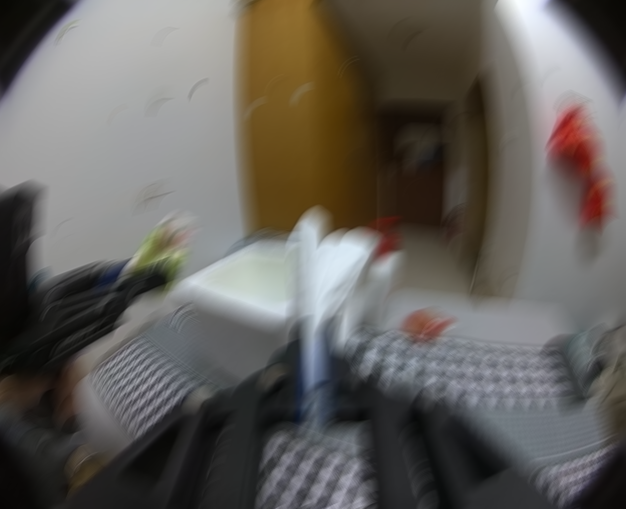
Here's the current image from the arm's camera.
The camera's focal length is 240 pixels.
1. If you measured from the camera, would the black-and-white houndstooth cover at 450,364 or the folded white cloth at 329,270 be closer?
the folded white cloth
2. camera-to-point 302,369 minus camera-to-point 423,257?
-257.5 cm
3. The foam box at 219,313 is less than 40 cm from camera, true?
yep
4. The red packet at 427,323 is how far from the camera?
39.4 cm
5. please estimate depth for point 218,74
112.1 cm
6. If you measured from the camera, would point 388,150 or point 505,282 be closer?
point 505,282
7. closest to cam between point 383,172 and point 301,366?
point 301,366
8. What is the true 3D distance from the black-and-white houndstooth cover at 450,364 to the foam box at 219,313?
35.3 cm
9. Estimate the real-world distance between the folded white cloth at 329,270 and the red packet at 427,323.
33.2 cm
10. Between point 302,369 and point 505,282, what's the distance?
170.9 cm
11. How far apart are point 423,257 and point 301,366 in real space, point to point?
289.6 cm
